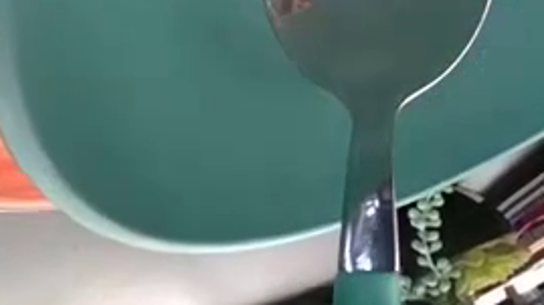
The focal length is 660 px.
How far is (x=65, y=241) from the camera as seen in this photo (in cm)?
30.9

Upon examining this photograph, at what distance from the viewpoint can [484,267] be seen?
48.6 cm

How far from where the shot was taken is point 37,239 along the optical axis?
0.292 m

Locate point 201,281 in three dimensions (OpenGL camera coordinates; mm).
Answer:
(-54, -100, -493)

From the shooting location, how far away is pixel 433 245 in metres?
0.476

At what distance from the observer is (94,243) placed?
32.6 centimetres

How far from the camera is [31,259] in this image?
0.309m

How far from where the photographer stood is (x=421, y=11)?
11.5 cm

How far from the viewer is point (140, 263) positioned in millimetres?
388

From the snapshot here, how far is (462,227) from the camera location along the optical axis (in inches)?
18.94
